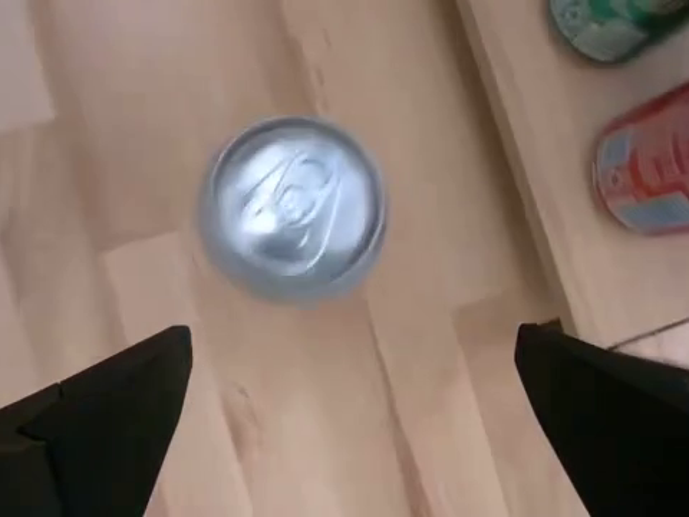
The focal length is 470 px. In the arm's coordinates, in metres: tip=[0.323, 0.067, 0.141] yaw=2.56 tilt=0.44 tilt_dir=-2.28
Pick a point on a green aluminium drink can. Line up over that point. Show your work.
Green aluminium drink can: at (610, 28)
Where the gripper would land: (319, 314)
Error right in the picture ≈ 0.122 m
Error up in the picture ≈ 0.127 m
Picture right, in the arm's axes = (cos(yaw), sin(yaw)) = (cos(2.56), sin(2.56)) = (-0.836, 0.549)
Picture up, in the arm's axes = (-sin(yaw), cos(yaw)) = (-0.549, -0.836)
Move = error right * picture right + error up * picture up = 0.122 * (-0.836, 0.549) + 0.127 * (-0.549, -0.836) = (-0.172, -0.039) m
New position = tip + move = (0.323, 0.067) + (-0.172, -0.039) = (0.151, 0.028) m
Distance to move = sqrt((-0.172)^2 + (-0.039)^2) = 0.176 m
Already lined up (within 0.02 m)? 0.176 >= 0.02, so no
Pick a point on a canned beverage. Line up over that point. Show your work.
Canned beverage: at (294, 196)
Where the gripper would land: (319, 314)
Error right in the picture ≈ -0.016 m
Error up in the picture ≈ 0.040 m
Picture right, in the arm's axes = (cos(yaw), sin(yaw)) = (cos(2.56), sin(2.56)) = (-0.836, 0.549)
Picture up, in the arm's axes = (-sin(yaw), cos(yaw)) = (-0.549, -0.836)
Move = error right * picture right + error up * picture up = -0.016 * (-0.836, 0.549) + 0.040 * (-0.549, -0.836) = (-0.009, -0.042) m
New position = tip + move = (0.323, 0.067) + (-0.009, -0.042) = (0.314, 0.025) m
Distance to move = sqrt((-0.009)^2 + (-0.042)^2) = 0.043 m
Already lined up (within 0.02 m)? 0.043 >= 0.02, so no
